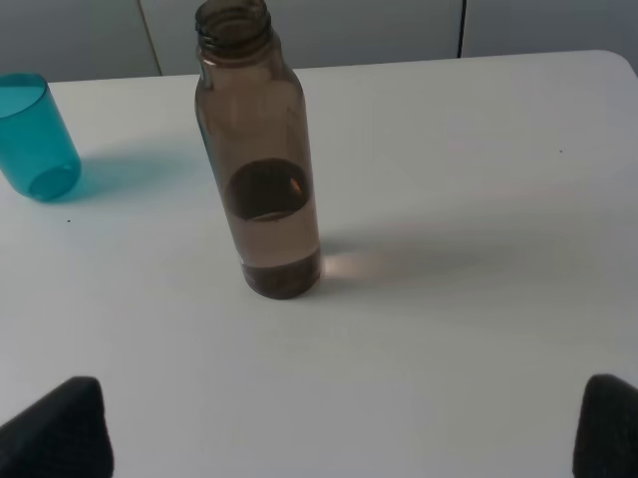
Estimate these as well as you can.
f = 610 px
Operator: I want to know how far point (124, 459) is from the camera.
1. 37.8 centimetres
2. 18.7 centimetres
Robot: 1.
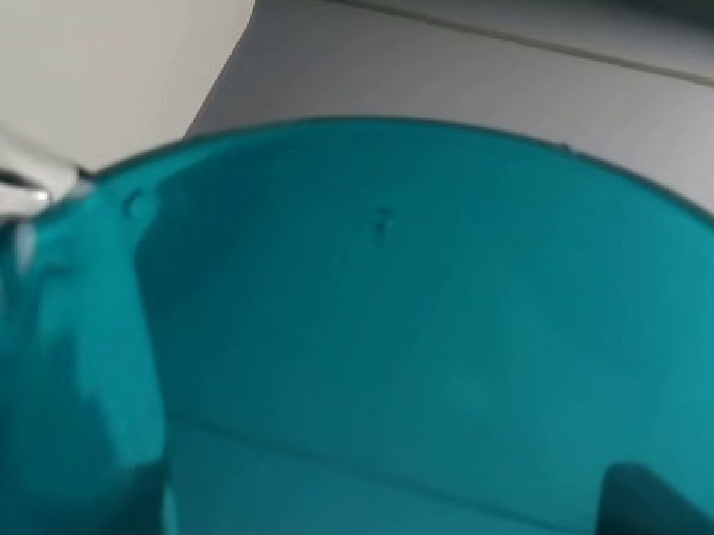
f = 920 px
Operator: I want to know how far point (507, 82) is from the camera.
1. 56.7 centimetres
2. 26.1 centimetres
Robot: 1.
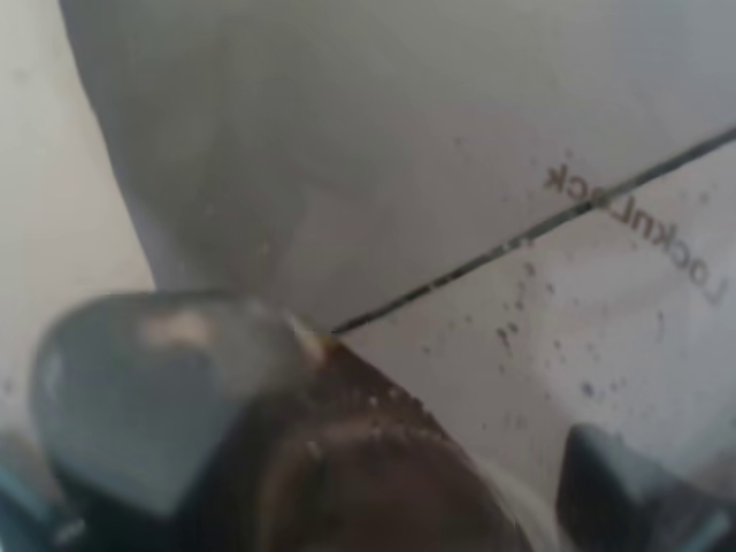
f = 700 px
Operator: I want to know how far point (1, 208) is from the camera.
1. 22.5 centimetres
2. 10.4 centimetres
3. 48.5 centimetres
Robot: 1.
